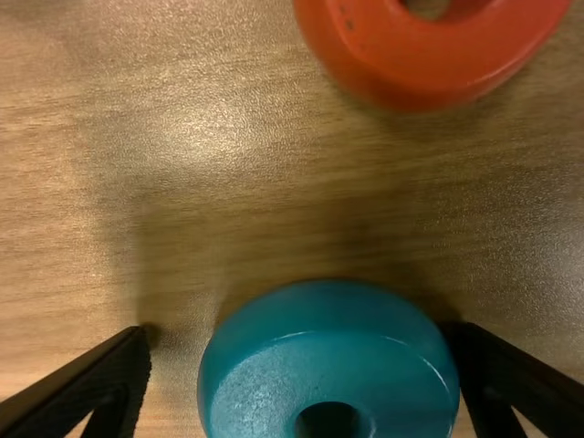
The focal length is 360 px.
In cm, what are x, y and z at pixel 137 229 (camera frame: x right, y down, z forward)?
(-3.7, 0.3, 8.4)

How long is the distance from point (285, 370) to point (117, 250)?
4.9 cm

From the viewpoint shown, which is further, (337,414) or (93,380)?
(337,414)

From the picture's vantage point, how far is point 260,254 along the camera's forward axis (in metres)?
0.087

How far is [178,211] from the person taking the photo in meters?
0.083

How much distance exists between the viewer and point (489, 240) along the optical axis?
0.085 meters

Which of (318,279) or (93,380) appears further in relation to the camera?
(318,279)

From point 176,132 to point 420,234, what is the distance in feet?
0.196

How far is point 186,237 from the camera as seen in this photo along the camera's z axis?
0.279 ft

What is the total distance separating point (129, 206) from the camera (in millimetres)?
82

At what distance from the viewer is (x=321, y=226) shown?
84 millimetres

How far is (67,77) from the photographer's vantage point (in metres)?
0.072

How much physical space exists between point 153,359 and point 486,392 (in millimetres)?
83

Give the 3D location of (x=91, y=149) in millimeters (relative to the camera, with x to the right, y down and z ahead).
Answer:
(-44, -15, 78)

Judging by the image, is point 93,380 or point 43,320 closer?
point 93,380

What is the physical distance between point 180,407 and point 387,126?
98mm

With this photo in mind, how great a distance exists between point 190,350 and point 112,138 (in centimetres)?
5.9

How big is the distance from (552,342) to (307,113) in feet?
0.295

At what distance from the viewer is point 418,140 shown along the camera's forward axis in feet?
0.250

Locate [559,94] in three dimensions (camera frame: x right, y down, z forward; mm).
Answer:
(54, -25, 72)

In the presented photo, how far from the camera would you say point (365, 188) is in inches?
3.16
